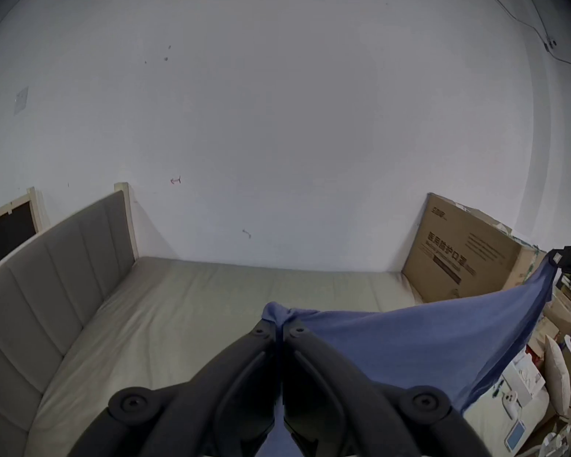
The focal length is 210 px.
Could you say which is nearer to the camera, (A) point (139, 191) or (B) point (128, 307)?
(B) point (128, 307)

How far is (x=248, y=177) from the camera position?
841 mm

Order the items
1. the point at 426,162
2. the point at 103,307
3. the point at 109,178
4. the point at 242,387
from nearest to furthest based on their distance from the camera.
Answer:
the point at 242,387 → the point at 103,307 → the point at 109,178 → the point at 426,162

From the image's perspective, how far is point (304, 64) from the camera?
67.5 centimetres

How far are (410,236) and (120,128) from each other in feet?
5.17

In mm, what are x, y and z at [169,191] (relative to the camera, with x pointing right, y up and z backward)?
(-511, 169, -822)

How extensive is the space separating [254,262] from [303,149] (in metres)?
0.57

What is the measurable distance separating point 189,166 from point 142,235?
43.5 centimetres

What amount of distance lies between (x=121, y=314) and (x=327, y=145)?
1048 mm

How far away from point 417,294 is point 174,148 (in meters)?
1.37

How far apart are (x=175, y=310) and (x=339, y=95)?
1.06 meters

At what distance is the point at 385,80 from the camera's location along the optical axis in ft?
2.35

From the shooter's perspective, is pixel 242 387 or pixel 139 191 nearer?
pixel 242 387

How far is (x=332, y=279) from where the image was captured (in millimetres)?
991

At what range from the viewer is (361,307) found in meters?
0.81

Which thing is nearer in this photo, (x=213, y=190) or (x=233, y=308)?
(x=233, y=308)

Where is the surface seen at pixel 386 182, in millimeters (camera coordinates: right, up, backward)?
(483, 222, -910)

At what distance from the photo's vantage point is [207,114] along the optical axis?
0.72 meters

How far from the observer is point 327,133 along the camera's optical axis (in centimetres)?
80.0

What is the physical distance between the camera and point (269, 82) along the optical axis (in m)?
0.70

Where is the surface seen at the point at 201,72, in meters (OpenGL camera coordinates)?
(-0.331, 0.633, -0.641)

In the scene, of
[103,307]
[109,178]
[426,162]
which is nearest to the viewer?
[103,307]

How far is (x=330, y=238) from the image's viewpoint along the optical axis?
3.261ft
